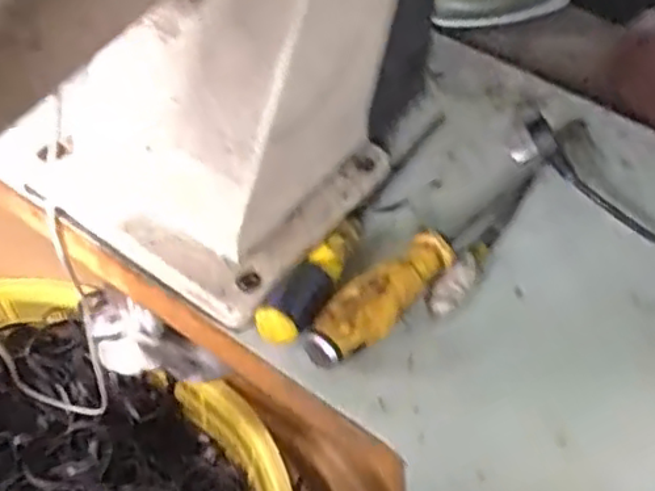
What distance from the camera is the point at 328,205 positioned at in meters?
0.50

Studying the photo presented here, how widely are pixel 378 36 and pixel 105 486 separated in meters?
0.68

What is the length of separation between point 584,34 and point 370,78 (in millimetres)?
367

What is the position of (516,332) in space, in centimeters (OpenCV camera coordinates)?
(11.7, 5.4, 46.8)

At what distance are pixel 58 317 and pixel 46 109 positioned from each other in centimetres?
57.5

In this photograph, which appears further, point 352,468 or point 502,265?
point 352,468

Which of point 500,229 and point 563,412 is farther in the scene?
point 500,229

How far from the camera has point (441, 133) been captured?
58.1 centimetres

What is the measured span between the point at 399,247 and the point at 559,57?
0.38m

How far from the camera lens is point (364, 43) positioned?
0.47 m

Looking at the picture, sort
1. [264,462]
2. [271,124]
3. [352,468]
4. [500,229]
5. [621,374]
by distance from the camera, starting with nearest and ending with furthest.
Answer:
1. [271,124]
2. [621,374]
3. [500,229]
4. [264,462]
5. [352,468]

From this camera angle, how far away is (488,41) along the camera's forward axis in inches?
29.93

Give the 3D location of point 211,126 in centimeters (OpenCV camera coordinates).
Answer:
(-6.7, -6.9, 43.1)

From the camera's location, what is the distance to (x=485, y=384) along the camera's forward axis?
44.1 centimetres

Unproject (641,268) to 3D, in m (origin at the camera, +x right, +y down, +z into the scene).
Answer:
(0.209, 0.015, 0.509)

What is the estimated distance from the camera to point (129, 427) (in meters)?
0.95

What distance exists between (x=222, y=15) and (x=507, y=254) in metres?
0.24

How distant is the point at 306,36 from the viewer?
0.40 meters

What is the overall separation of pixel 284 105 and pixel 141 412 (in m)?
0.66

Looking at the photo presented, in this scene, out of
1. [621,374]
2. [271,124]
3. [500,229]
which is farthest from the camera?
[500,229]

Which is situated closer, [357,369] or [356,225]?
[357,369]

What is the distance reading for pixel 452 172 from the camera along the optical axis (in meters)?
0.56

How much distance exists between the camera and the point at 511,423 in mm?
428
